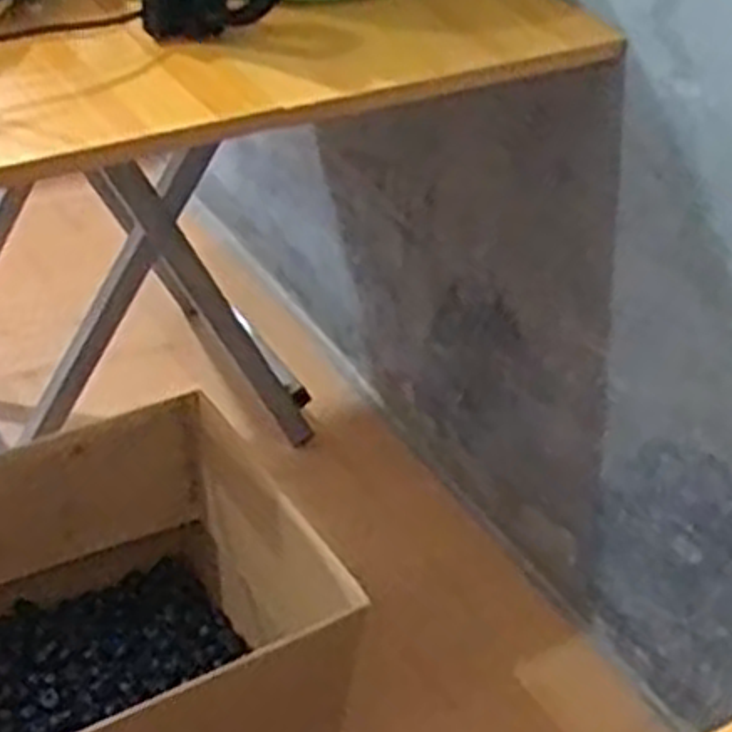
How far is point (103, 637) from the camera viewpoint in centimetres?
97.4

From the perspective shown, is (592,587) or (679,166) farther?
(592,587)

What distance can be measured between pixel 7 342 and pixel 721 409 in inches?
31.41

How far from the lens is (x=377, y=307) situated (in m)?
1.374

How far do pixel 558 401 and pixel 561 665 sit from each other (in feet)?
0.819

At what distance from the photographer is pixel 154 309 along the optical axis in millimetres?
1317

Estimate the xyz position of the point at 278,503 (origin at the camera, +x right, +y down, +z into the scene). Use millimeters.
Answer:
(-68, 107, 899)

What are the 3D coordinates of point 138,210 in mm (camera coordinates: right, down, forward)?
(-199, -135, 1016)

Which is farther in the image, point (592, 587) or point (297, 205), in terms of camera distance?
point (297, 205)

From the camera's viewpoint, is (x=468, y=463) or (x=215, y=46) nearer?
(x=215, y=46)

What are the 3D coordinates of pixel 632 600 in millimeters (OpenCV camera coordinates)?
(238, 212, 1063)

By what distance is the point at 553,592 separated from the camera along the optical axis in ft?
3.834

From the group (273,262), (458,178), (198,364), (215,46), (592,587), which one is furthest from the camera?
(273,262)

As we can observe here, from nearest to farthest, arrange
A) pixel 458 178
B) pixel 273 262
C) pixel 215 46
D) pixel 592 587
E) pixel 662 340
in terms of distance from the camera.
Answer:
pixel 215 46 < pixel 662 340 < pixel 592 587 < pixel 458 178 < pixel 273 262

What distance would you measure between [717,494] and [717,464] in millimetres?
25

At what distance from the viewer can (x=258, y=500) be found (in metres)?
0.923

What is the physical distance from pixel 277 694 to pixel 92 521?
0.252 metres

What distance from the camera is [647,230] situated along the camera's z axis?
99.4cm

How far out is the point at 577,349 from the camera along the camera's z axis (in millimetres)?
1106

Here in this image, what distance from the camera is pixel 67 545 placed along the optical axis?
96.7 cm

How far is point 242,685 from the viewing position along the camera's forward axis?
0.773 metres

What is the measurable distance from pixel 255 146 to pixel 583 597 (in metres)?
0.706

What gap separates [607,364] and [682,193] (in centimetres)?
17.6
